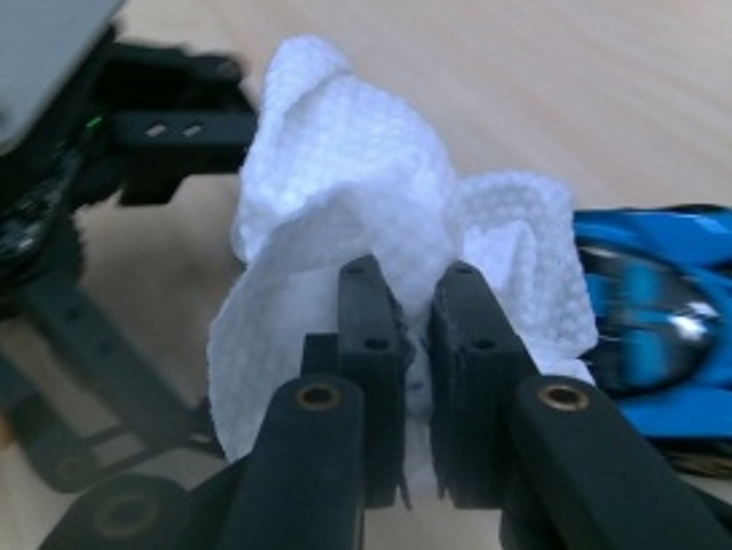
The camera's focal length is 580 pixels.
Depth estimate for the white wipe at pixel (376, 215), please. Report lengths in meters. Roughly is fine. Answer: about 0.09 m
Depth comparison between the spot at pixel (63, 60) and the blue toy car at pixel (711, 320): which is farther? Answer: the blue toy car at pixel (711, 320)
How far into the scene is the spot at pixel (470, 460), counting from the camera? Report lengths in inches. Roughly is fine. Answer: about 3 in
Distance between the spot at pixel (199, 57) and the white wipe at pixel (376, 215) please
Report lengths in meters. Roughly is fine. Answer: about 0.11 m
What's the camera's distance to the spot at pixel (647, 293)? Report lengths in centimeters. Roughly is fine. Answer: about 15 cm
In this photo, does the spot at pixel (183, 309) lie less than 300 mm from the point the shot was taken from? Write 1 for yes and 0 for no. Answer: 1
